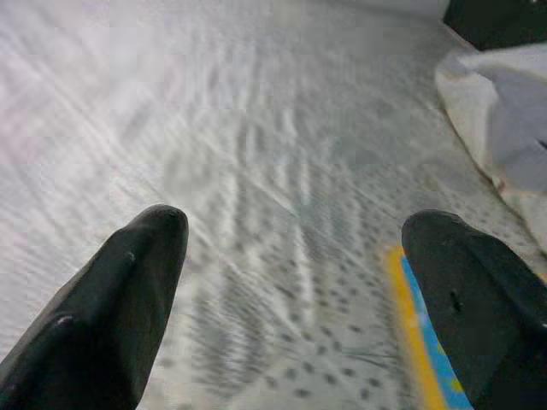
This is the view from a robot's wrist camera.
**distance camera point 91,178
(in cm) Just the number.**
36.1

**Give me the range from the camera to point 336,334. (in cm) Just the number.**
27.5

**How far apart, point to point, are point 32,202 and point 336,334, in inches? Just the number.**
11.9

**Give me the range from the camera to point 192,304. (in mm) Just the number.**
273

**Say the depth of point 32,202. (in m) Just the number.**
0.326

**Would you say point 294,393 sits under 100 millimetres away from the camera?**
No.

